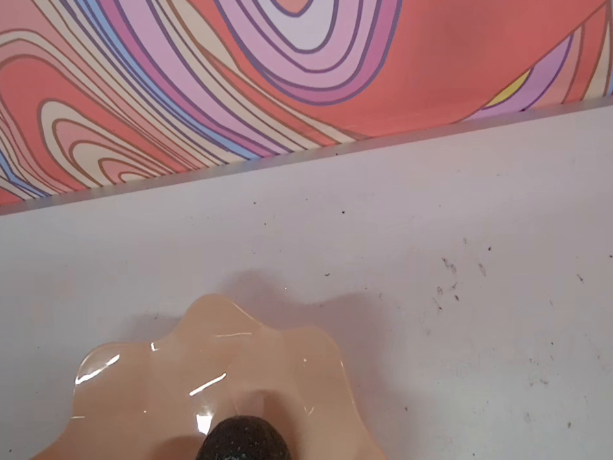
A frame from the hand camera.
which nearer the spot at (516, 128) or the spot at (602, 285)	The spot at (602, 285)
excess range of the spot at (72, 190) relative to the spot at (266, 340)	27.5 centimetres
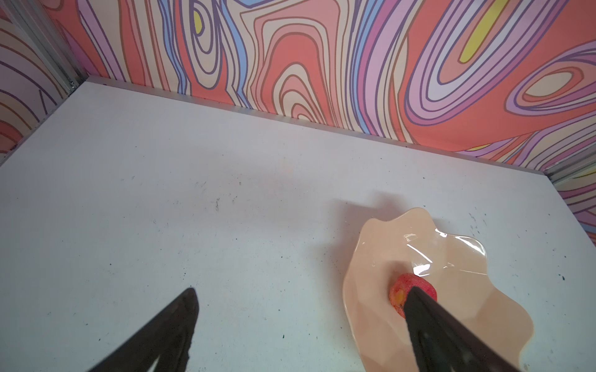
which nearer the spot at (378, 149) or the spot at (57, 224)	The spot at (57, 224)
